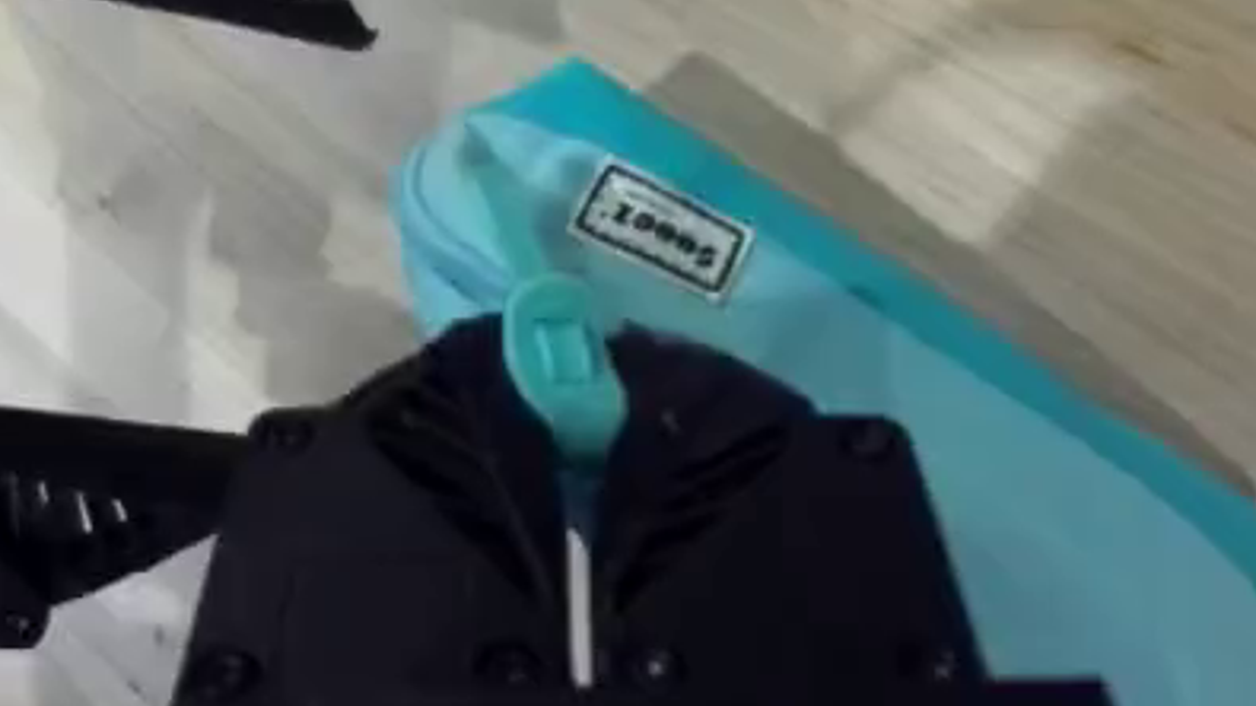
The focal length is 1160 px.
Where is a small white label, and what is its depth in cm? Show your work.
Pixel: (669, 230)
Endpoints: (586, 193), (740, 269)
Apparent size = sqrt((740 - 586)^2 + (269 - 193)^2) = 172 px
Physical size: about 3.4 cm
Distance = focal length * physical size / apparent size = 1160 * 3.4 / 172 = 22.9 cm
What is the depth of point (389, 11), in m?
0.367
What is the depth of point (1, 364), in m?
0.453
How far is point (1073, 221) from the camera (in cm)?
29.3
